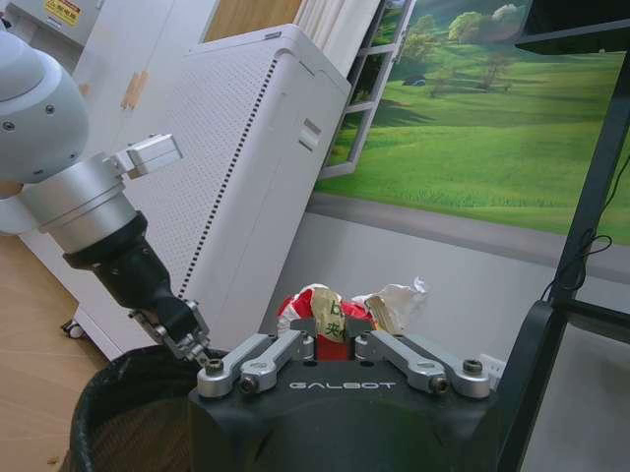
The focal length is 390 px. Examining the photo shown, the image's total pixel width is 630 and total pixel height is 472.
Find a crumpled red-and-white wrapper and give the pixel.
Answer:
(340, 310)

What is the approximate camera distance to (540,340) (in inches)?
27.24

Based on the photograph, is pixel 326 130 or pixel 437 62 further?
pixel 437 62

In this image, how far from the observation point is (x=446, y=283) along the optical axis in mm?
1083

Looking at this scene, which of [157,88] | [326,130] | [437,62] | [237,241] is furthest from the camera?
[157,88]

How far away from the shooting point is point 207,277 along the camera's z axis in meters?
0.95

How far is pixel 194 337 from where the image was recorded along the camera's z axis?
1.103 ft

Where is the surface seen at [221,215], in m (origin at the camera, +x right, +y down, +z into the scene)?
(-0.217, -0.059, 0.951)

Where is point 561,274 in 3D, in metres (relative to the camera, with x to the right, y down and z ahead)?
(0.526, 0.074, 0.800)

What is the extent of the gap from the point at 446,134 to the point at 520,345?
2.433 ft

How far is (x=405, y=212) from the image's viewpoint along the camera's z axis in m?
1.23

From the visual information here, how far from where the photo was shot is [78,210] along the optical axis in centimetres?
28.6

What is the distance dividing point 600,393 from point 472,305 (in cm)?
31.8

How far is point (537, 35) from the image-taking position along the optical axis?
2.835 ft

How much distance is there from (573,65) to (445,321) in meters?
0.78

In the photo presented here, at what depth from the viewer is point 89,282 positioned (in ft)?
4.41

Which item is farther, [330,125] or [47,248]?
[47,248]

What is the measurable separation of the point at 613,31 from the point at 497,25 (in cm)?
51.3
